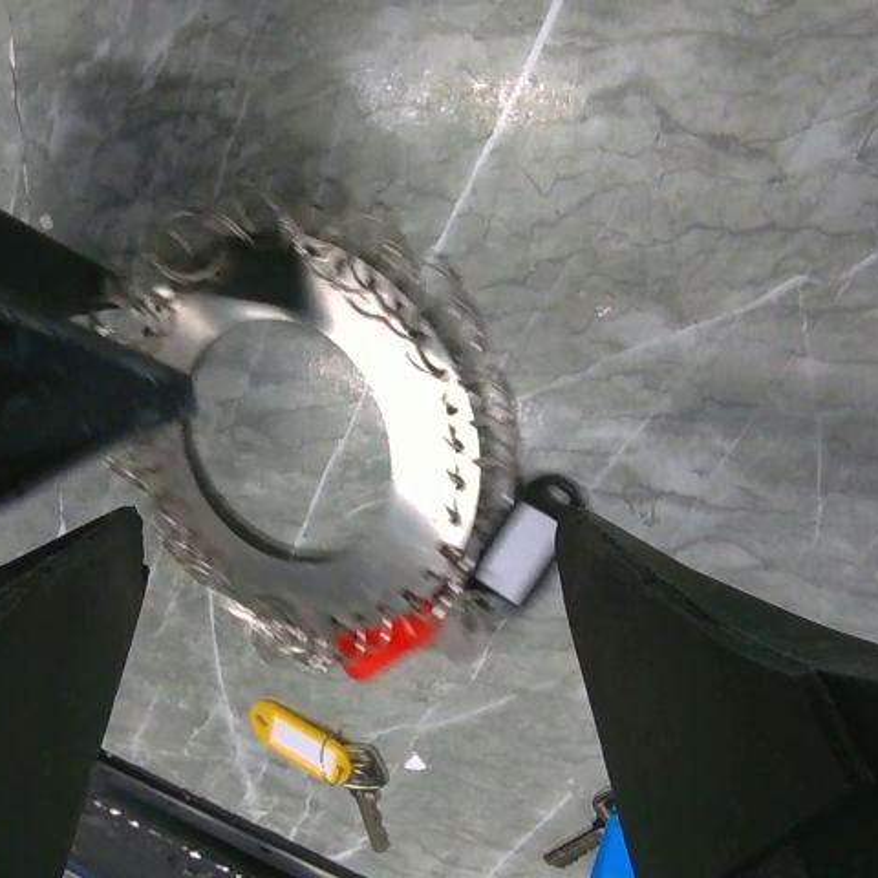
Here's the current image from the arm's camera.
Judging by the camera view, is the red-tagged key located at (366,657) within 9 cm of the gripper's fingertips, straight-line? Yes or no?
Answer: No
Straight-line distance from the fingertips of the gripper to the yellow key located at (297,739): greater than 40 cm? Yes or no?
Answer: No
